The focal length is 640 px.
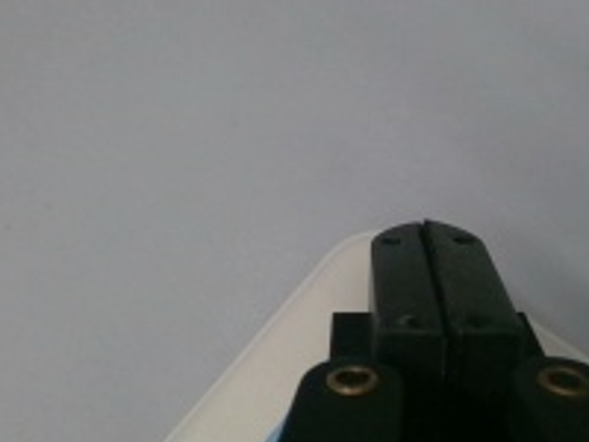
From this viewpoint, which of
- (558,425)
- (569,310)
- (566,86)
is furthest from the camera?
(566,86)

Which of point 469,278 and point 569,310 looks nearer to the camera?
point 469,278

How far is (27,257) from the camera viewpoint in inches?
6.94

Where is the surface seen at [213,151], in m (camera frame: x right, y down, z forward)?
(-0.021, -0.018, 0.173)

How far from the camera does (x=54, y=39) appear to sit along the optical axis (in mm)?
210

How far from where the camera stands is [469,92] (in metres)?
0.16

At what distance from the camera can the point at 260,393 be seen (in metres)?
0.11

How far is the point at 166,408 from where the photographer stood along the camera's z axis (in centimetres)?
14.6

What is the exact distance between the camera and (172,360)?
5.94 inches

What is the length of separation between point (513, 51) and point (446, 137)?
1.17 inches

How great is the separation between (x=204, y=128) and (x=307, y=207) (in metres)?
0.04

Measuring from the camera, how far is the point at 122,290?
6.42 inches

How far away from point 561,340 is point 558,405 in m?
0.07

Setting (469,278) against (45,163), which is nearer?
(469,278)

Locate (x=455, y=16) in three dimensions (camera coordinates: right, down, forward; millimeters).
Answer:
(43, -55, 169)

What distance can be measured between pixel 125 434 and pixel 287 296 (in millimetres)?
47

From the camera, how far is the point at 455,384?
2.90 inches

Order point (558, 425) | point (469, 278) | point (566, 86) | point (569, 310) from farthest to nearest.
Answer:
point (566, 86) > point (569, 310) > point (469, 278) > point (558, 425)

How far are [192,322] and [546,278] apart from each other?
81 mm

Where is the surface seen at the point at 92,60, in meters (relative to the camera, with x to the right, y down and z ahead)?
(-0.061, -0.049, 0.202)

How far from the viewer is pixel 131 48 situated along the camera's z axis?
7.84 inches

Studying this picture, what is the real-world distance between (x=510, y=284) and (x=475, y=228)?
1.5 centimetres

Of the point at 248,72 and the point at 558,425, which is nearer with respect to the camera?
the point at 558,425
